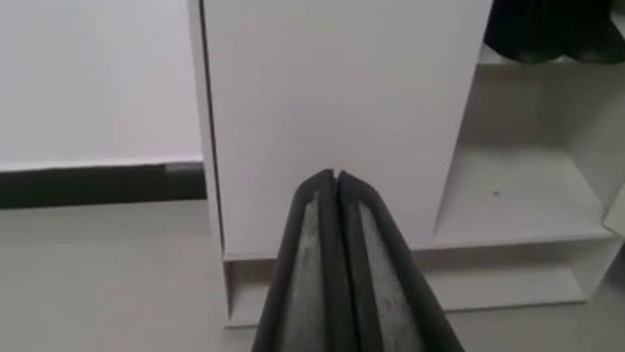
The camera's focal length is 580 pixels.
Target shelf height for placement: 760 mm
Pick the farther one: the point at (346, 50) or the surface at (167, 312). The surface at (167, 312).
How far is it from the surface at (30, 225) over to the point at (346, 50), in centimeters? 60 cm.
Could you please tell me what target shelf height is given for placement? The target shelf height given for placement is 760 mm.
Say the depth of the surface at (30, 225). Measure in centimeters. 85 cm.
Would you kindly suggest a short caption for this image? Gripper facing a white cabinet
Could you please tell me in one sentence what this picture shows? A dark gripper with grey inner surfaces points towards a low white cabinet that has a flat front panel and open shelving on the right.
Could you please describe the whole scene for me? A white cabinet stands on a pale floor, with a plain panel in the middle and open shelves to the right, where part of some dark items, possibly shoes, can be seen at the top. To the left there is a white wall with a black strip along its base. The closed, dark-edged fingers of a gripper rise from the bottom of the view.
